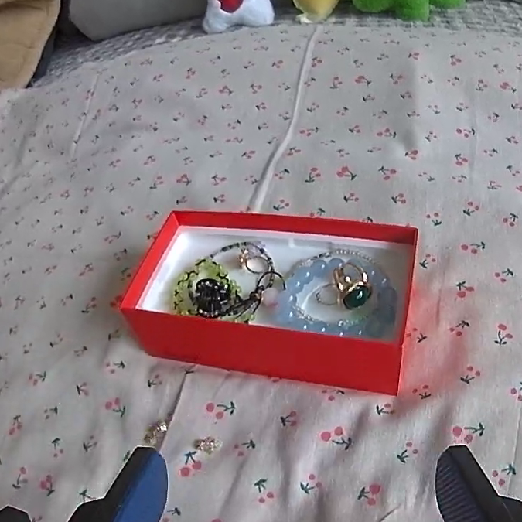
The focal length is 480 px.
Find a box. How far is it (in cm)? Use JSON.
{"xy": [256, 348], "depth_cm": 28.9}
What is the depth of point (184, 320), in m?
0.283
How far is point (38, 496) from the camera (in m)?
0.278
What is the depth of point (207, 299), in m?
0.300
